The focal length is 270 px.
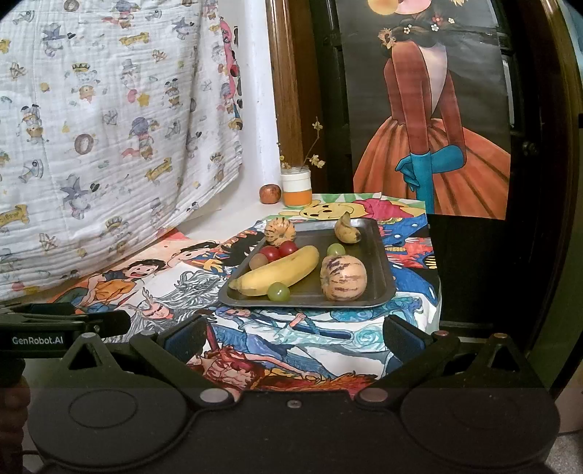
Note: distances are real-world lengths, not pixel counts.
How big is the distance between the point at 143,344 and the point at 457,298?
45.84 inches

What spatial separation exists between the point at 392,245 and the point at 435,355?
1.289 ft

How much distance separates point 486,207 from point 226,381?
99.7 centimetres

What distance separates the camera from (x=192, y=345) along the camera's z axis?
10.5 centimetres

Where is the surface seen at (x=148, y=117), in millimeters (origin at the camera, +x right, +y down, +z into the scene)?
(-281, -257, 424)

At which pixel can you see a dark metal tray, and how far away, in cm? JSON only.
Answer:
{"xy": [381, 255], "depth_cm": 36.2}

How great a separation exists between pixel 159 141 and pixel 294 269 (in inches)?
14.91

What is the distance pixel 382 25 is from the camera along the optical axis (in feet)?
2.26

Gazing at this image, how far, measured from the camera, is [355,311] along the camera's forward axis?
276 millimetres

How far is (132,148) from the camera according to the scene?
1.344 feet

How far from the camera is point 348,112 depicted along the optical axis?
0.88 metres

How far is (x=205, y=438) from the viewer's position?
0.04 m

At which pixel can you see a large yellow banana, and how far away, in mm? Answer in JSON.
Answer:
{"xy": [281, 272], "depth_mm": 329}

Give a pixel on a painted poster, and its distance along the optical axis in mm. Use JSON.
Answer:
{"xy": [430, 146], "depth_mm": 811}

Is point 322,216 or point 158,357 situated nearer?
point 158,357

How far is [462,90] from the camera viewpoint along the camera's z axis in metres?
0.68

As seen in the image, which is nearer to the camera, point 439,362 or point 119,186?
point 439,362

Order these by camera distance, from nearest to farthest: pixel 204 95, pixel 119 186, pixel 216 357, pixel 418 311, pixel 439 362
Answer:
pixel 439 362
pixel 216 357
pixel 418 311
pixel 119 186
pixel 204 95

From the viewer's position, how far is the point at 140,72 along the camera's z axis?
38.0 cm

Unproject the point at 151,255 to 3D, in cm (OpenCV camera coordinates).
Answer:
(-28.2, 0.7, 48.5)

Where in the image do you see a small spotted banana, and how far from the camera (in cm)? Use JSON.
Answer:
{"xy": [346, 230], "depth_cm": 43.6}
